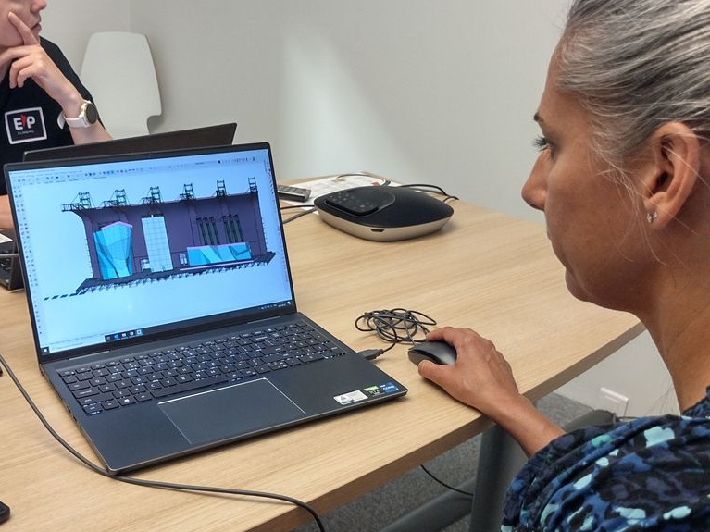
> Checking: how far is the laptop keyboard at 195,366 from the laptop at 175,303?
10.1 centimetres
> At what distance from the camera does the laptop keyboard at 195,366 appear?
118.8 centimetres
> The laptop at 175,303 and the spot at 213,421: which of them is farther from the lens?
the laptop at 175,303
> What's the distance to the spot at 43,426 from the camera position?
109.8 centimetres
> Which is the closer of the two, the spot at 504,137 or the spot at 47,327?
the spot at 47,327
> How far are the spot at 43,426 and the spot at 504,137 from each other?
155.6 centimetres
